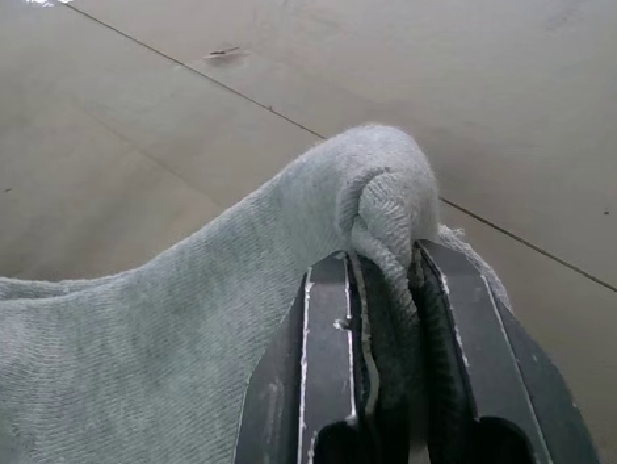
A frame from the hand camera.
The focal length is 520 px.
Range to the surface at column 146, row 295? Tell me briefly. -> 5.1 inches from the camera.
Find the depth of the surface at column 508, row 221. Tell me briefly. -> About 5.0 inches from the camera.
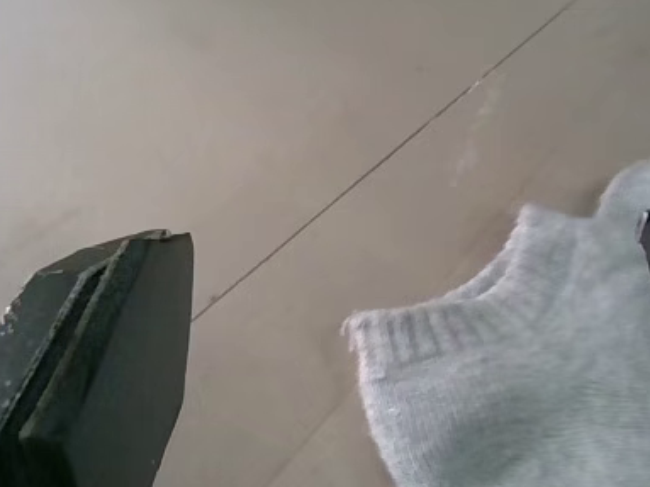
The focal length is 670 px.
Range to the surface at column 136, row 255? Tell me briefly. -> 3.2 inches from the camera.
Find the depth of the surface at column 526, row 460. Tell me briefly. -> About 5.3 inches from the camera.
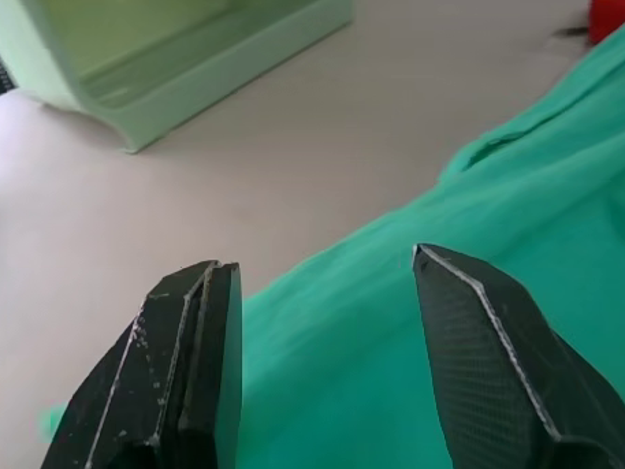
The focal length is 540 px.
Range to the surface at column 36, row 45? Tell me briefly. -> 13.2 inches from the camera.
Find the depth of the surface at column 573, row 457. Tell me briefly. -> About 2.3 inches from the camera.
